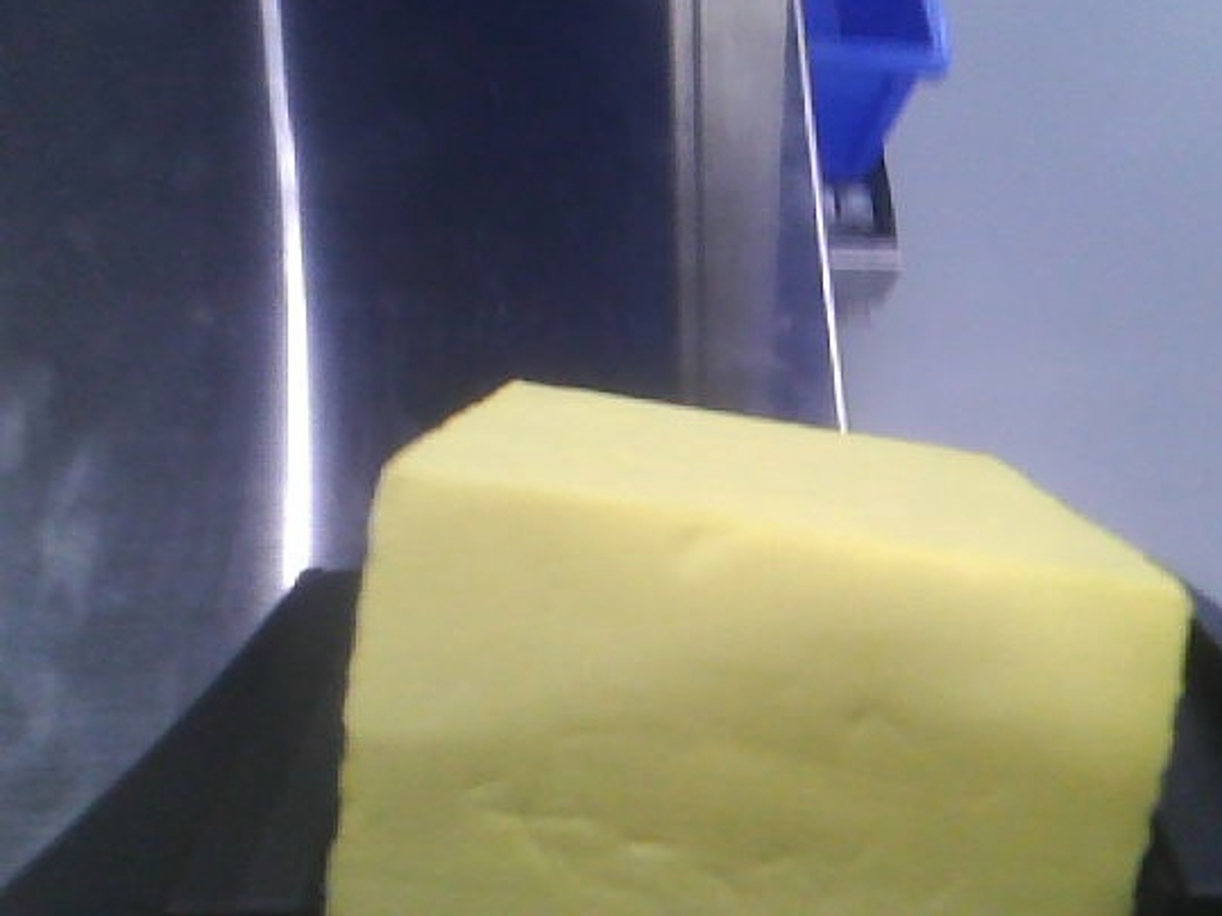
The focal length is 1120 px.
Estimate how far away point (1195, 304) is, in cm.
130.0
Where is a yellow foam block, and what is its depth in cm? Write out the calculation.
Position in the image: (749, 622)
Opposite edges: (354, 651), (1184, 651)
Size in pixels = 1184 - 354 = 830 px
Physical size ≈ 5.7 cm
Depth = focal length * physical size / size in pixels = 1120 * 5.7 / 830 = 7.7 cm
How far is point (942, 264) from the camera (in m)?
1.28
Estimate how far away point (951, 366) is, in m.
1.23
